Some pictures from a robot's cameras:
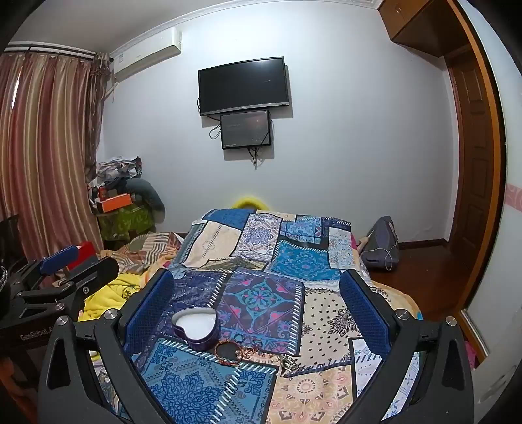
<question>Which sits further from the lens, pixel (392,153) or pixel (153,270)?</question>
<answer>Pixel (392,153)</answer>
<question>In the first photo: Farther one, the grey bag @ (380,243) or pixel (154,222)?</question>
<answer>Pixel (154,222)</answer>
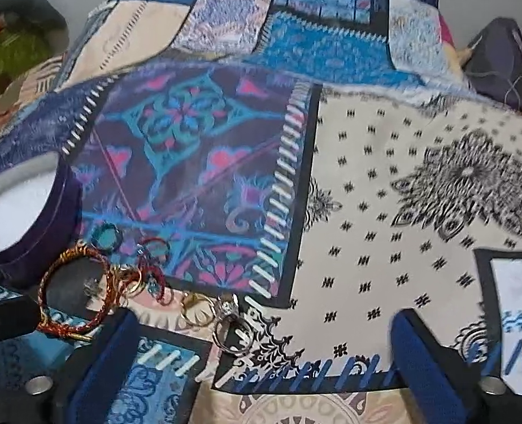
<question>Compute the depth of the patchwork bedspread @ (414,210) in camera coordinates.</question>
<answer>0.19 m</answer>
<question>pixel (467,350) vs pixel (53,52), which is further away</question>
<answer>Pixel (53,52)</answer>
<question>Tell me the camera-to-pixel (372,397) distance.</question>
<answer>0.12 m</answer>
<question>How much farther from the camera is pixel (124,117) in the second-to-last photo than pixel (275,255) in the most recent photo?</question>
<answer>1.48 m</answer>
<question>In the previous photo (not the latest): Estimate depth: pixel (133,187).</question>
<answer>1.57 m</answer>
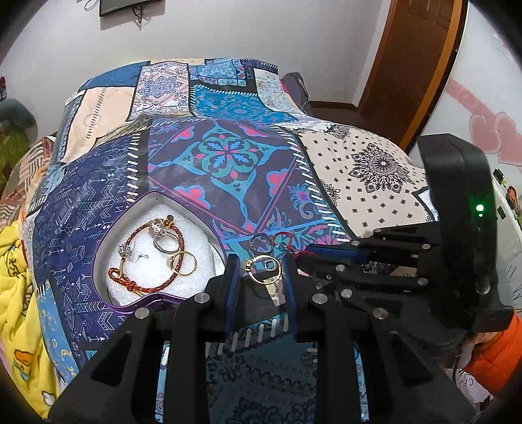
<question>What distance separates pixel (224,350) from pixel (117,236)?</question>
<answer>0.11 m</answer>
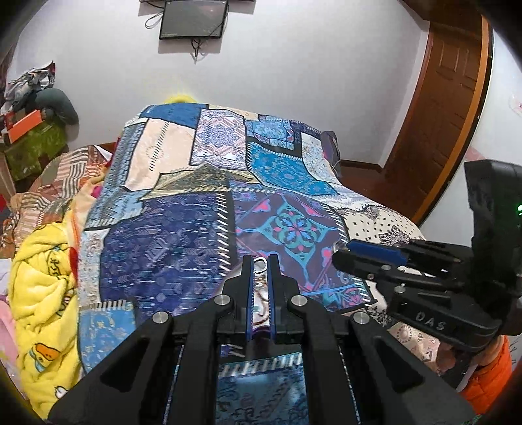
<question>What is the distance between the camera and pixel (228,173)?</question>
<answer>0.43 m</answer>
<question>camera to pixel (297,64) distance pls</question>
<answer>1.17 m</answer>
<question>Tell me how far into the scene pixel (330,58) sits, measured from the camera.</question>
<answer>1.16 m</answer>
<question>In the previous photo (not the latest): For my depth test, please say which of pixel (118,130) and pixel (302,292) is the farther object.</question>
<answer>Pixel (118,130)</answer>
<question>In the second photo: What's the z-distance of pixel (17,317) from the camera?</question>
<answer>0.13 m</answer>
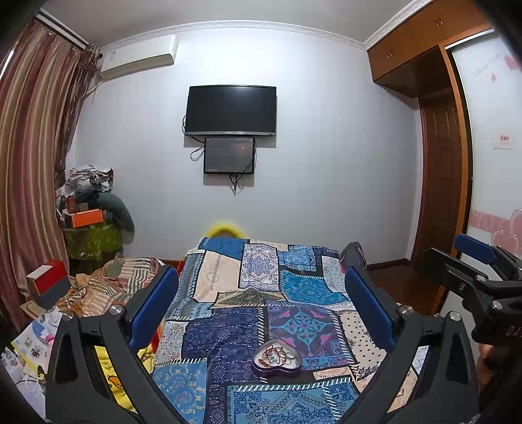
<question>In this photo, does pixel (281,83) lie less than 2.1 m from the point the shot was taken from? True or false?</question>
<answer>True</answer>
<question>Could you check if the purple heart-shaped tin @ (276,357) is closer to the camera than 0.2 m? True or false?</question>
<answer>False</answer>
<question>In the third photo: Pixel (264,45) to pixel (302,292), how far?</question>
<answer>1.61 m</answer>
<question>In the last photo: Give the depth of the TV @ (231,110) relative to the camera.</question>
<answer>1.46 m</answer>
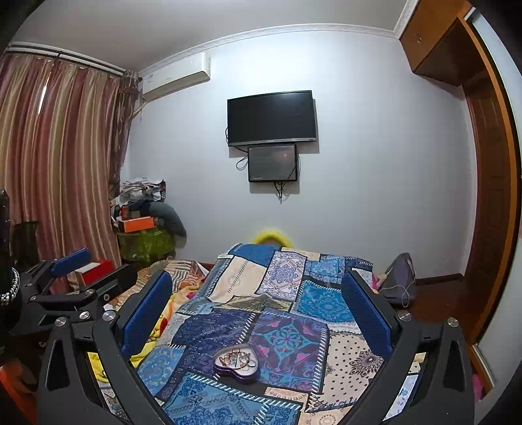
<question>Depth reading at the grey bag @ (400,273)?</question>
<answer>1.27 m</answer>
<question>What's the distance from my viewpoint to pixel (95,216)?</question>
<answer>1.51 m</answer>
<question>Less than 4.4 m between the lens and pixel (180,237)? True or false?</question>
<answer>True</answer>
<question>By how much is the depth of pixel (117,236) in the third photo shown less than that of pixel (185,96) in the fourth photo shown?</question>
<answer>1.03 m</answer>
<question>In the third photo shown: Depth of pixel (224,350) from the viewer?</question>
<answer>0.11 m</answer>
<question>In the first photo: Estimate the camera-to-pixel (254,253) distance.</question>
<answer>0.80 m</answer>
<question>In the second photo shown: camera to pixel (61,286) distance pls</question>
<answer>0.19 m</answer>
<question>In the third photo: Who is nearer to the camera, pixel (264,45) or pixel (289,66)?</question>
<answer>Pixel (264,45)</answer>
